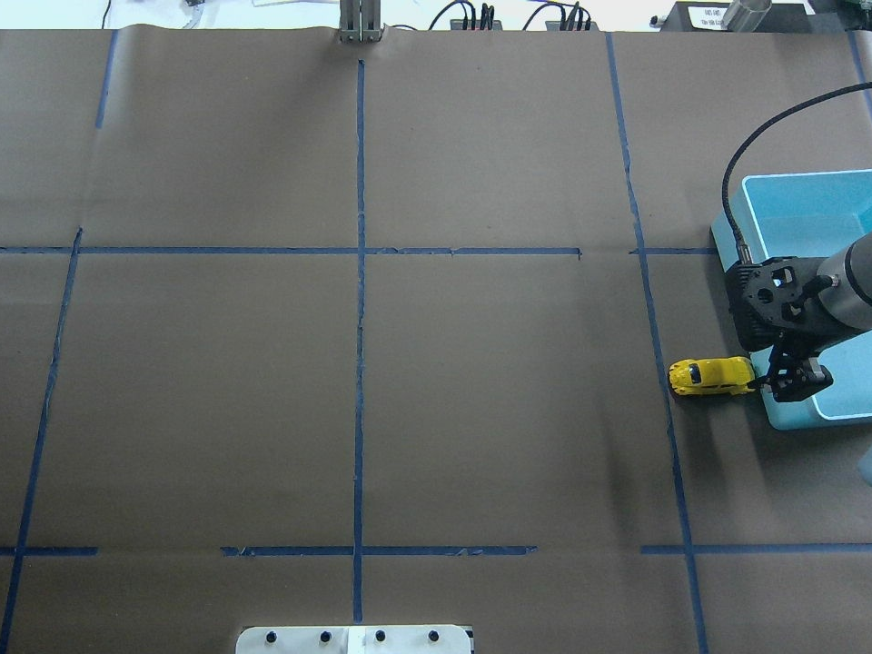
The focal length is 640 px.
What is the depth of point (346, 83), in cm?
99.5
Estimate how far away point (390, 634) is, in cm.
71.1
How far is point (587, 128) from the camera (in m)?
0.975
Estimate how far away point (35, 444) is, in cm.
79.6
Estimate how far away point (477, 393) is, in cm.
82.7
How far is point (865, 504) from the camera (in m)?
0.787
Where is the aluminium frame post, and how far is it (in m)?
(360, 20), 0.993 m
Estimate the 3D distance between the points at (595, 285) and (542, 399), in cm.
18.6
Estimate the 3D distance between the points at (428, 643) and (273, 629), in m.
0.173
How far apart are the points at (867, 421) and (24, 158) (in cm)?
120.6
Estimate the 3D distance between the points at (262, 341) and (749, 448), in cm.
64.0
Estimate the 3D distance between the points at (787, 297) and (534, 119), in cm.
50.7
